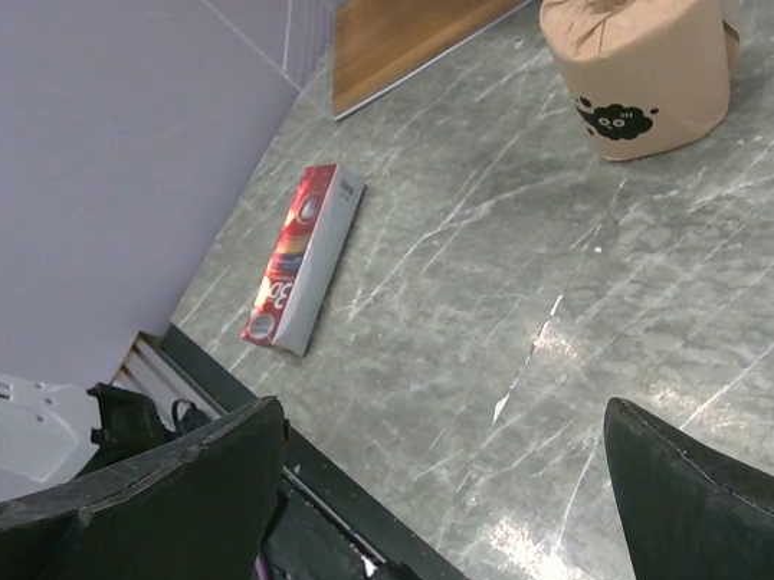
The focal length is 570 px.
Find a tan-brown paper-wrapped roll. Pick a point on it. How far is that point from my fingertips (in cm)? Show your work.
Where the fingertips would meet: pixel (442, 412), depth: about 14.9 cm
Tan-brown paper-wrapped roll: pixel (645, 64), depth: about 34.7 cm
Forward = object depth - fingertip depth = 34.7 - 14.9 = 19.8 cm
Right of the fingertips: about 11.8 cm
Down from the fingertips: about -19.1 cm
Total distance = sqrt(forward^2 + right^2 + down^2) = sqrt(19.8^2 + 11.8^2 + (-19.1)^2) = 29.9 cm
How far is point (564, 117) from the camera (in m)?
0.487
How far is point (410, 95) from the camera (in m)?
0.614
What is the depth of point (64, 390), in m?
0.439
